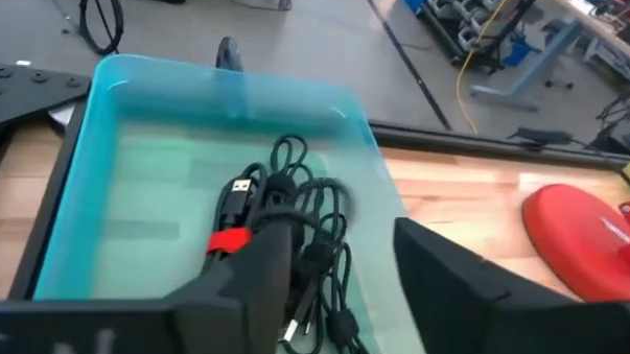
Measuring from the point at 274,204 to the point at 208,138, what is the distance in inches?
3.60

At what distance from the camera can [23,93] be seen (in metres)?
0.234

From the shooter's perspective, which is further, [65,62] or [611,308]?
[65,62]

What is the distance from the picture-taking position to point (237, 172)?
275 mm

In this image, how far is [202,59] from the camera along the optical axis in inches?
71.10

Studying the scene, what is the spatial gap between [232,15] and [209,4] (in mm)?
161

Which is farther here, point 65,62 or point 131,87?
point 65,62

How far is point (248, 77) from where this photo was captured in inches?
10.28

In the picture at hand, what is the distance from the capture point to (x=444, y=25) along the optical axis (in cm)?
303.7

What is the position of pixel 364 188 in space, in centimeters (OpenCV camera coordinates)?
(3.7, 0.9, 25.8)

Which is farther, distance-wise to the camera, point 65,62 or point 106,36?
point 106,36

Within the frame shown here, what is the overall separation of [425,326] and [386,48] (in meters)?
2.828

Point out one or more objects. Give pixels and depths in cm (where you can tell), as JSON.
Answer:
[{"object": "USB cables", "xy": [315, 260]}, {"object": "blue bin", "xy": [134, 121], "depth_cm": 26.2}]

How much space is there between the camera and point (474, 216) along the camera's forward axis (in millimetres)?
340

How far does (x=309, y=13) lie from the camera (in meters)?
2.619

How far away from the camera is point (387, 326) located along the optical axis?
234 millimetres

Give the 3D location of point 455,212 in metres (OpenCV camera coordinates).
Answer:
(0.139, 0.035, 0.336)

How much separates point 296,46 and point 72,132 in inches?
85.12
